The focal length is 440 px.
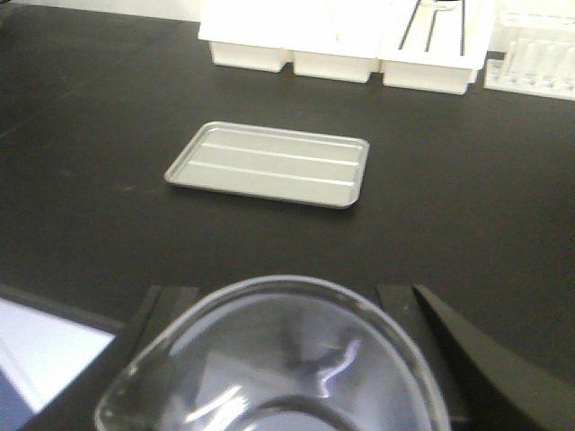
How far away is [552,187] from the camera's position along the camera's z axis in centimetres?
53.7

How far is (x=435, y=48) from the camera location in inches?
33.63

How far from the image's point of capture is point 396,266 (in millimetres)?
444

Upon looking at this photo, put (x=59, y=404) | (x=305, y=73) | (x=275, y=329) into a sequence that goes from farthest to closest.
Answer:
(x=305, y=73) → (x=275, y=329) → (x=59, y=404)

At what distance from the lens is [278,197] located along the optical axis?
52.2 cm

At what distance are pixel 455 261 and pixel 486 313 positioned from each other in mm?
63

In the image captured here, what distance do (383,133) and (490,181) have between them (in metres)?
0.163

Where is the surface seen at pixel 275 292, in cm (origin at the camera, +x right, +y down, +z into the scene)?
(-0.3, 2.2, 10.6)

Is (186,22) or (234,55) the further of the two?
(186,22)

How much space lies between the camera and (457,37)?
0.809m

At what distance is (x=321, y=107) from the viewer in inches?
27.58

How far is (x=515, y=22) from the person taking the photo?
27.79 inches

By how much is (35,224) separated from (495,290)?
0.487 m

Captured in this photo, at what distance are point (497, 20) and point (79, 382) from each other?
0.939 metres

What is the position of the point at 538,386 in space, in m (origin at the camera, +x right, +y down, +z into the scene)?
(0.042, 0.031, 0.075)

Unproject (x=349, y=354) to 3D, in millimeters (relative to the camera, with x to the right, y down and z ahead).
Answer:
(14, 35, 101)

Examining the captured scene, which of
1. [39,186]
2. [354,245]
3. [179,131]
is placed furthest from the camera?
[179,131]

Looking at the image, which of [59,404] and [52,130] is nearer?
[59,404]

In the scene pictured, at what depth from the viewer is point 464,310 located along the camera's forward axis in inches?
15.83

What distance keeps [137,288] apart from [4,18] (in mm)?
1013

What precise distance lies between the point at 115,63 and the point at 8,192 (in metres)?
0.400

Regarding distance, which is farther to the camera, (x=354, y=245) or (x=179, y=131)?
(x=179, y=131)

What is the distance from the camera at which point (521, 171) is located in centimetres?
56.4
